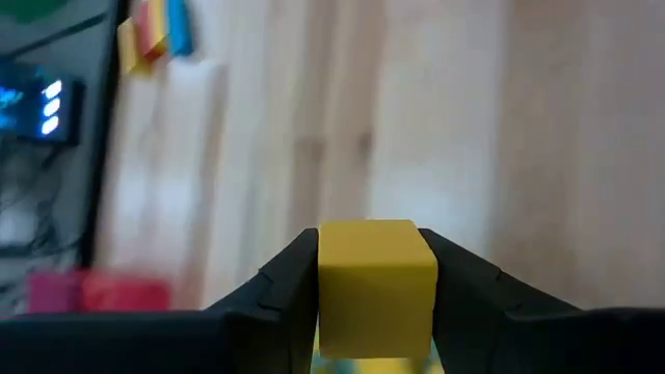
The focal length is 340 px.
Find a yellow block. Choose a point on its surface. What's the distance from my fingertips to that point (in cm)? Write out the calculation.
Where the fingertips would meet: pixel (366, 249), depth ~ 11.0 cm
Yellow block: pixel (377, 260), depth ~ 8.1 cm
Ahead = object depth - fingertip depth = 8.1 - 11.0 = -2.9 cm
Right of the fingertips ~ 0.0 cm
Down from the fingertips ~ -0.2 cm
Straight-line distance = sqrt(ahead**2 + right**2 + down**2) = sqrt((-2.9)**2 + 0.0**2 + (-0.2)**2) = 2.9 cm
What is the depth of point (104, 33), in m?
0.47
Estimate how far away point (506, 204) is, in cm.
21.3
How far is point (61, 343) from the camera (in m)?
0.04
